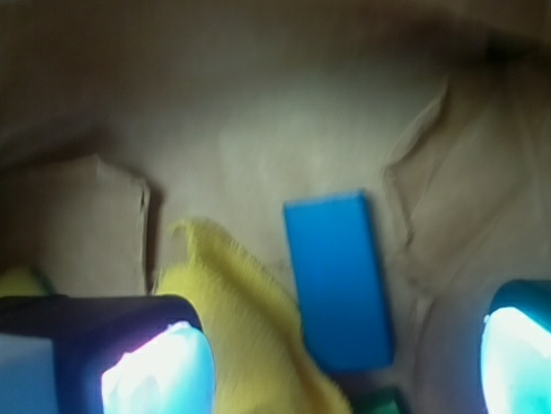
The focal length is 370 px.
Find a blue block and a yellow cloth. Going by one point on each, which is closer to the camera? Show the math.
Blue block: at (329, 229), depth ≈ 12.6 cm
Yellow cloth: at (275, 401), depth ≈ 10.4 cm
Depths: 10.4 < 12.6
Answer: yellow cloth
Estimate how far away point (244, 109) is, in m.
0.146
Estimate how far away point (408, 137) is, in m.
0.136
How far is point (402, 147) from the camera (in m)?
0.134
